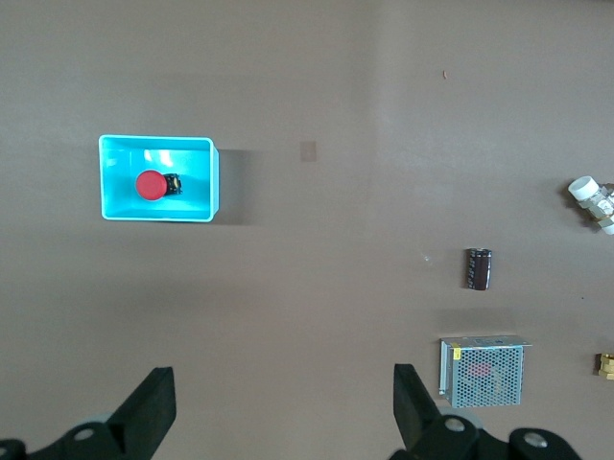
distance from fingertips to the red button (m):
0.378
